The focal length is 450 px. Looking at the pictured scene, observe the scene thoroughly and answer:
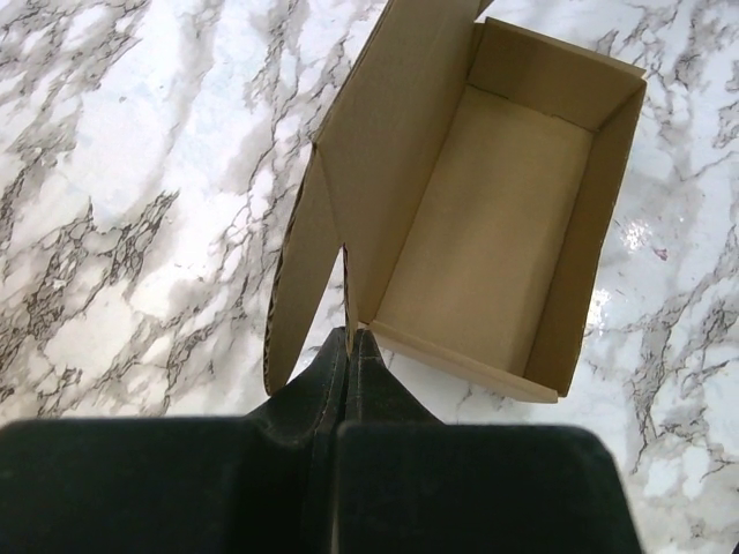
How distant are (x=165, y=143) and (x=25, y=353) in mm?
156

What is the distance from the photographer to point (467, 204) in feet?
0.887

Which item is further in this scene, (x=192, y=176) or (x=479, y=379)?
(x=192, y=176)

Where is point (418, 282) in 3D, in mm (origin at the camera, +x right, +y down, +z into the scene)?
(26, 0, 260)

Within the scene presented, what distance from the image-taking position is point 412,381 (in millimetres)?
259

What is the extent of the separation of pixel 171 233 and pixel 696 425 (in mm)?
327

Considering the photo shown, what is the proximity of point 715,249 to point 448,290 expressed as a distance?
0.535ft

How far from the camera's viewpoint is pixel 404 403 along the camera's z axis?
8.6 centimetres

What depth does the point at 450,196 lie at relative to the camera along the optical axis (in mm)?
272

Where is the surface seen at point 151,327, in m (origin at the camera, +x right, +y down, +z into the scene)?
(-0.133, 0.027, 0.272)

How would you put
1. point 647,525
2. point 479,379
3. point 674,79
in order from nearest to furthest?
point 479,379, point 647,525, point 674,79

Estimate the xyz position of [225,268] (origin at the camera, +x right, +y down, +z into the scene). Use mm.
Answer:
(-90, -9, 277)

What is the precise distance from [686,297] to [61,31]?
1.470ft

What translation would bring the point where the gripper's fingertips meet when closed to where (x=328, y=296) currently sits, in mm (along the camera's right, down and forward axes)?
(-20, -11, 122)

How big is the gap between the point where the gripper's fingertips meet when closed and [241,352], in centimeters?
13.9

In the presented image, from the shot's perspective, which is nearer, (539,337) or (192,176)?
(539,337)

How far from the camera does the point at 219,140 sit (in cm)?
29.5

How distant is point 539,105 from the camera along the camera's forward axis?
280 mm

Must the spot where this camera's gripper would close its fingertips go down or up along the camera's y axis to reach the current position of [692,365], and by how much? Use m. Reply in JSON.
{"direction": "down", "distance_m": 0.028}

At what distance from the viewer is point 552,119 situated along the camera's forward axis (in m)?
0.283

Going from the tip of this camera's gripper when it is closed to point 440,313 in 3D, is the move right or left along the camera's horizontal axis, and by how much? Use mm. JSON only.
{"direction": "right", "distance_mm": 45}

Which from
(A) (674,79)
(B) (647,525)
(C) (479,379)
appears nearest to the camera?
(C) (479,379)

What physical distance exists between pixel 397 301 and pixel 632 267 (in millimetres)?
142

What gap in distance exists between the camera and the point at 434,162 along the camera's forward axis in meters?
0.271

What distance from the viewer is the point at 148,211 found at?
287 millimetres

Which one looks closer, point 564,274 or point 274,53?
point 564,274

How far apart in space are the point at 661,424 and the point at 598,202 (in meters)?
0.128
